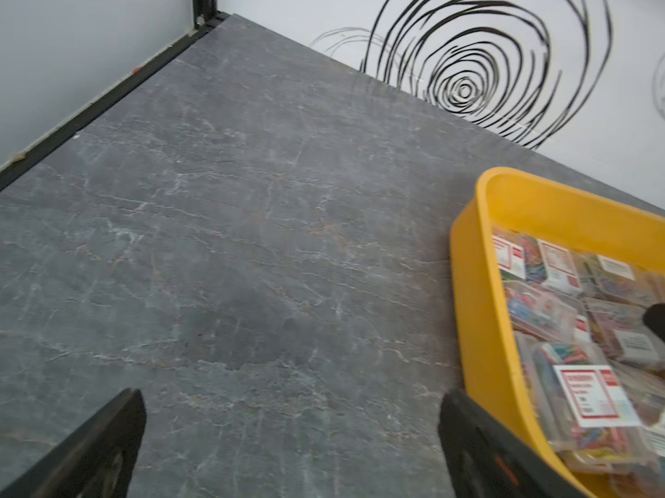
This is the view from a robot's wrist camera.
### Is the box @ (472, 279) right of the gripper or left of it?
Right

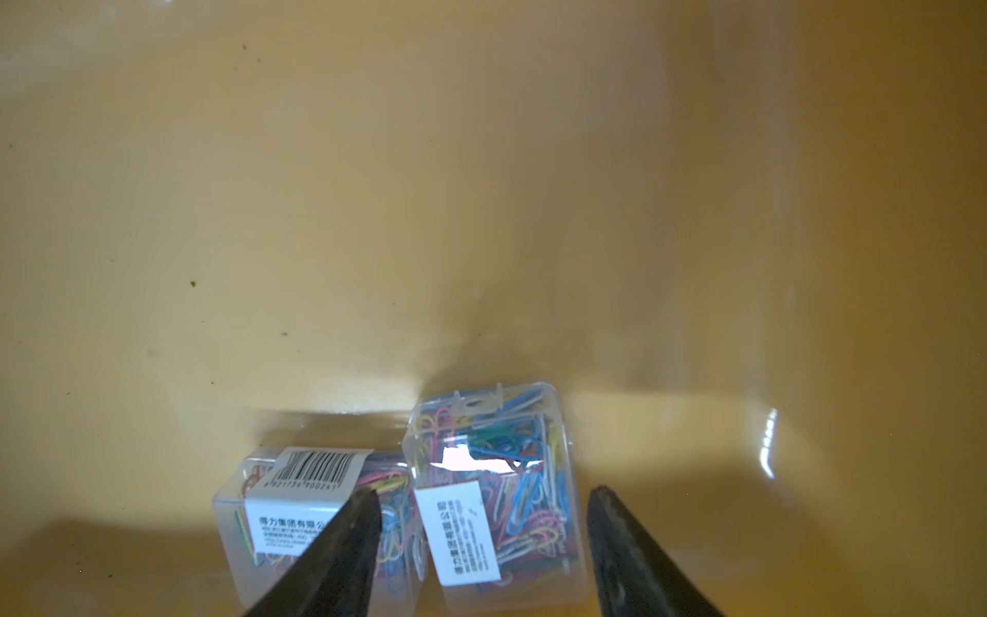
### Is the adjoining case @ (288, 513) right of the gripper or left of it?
Left

